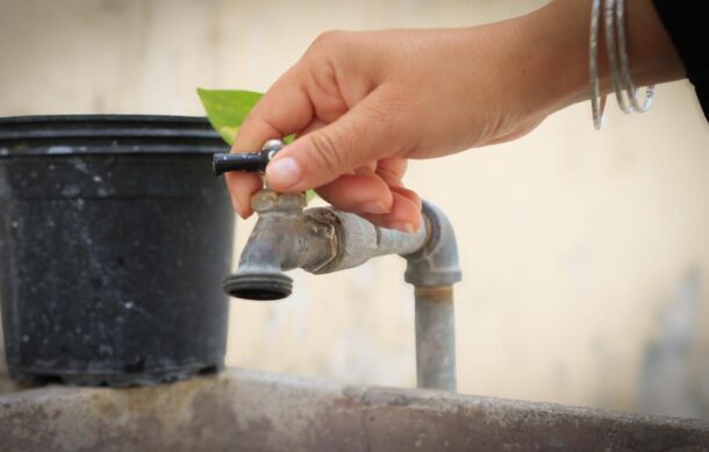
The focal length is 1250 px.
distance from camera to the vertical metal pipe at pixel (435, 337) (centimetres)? 63.9 cm from the camera.
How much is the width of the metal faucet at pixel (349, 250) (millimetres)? I'd put it at 69 mm.
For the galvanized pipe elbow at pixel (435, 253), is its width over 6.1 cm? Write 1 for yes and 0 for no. 0
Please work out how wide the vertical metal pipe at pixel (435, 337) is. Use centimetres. The vertical metal pipe at pixel (435, 337): about 2.0 cm.
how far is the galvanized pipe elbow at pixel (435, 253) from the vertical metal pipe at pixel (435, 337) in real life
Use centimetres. About 4.4 cm apart.
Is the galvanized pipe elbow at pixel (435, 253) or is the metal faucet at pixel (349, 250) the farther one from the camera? The galvanized pipe elbow is deeper.
